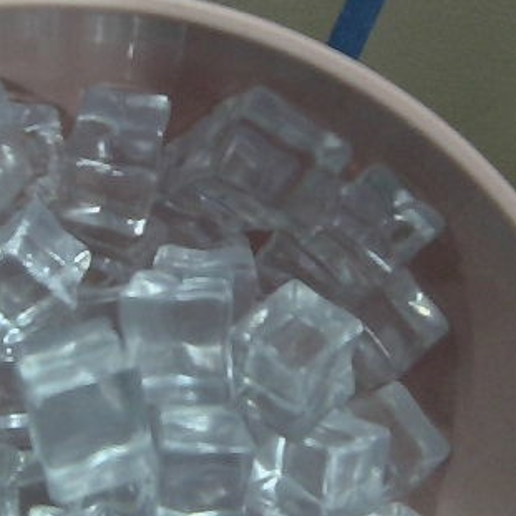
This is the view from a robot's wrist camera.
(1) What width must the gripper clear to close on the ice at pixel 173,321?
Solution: 22 mm, roughly.
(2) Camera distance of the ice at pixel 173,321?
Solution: 156 mm or so.
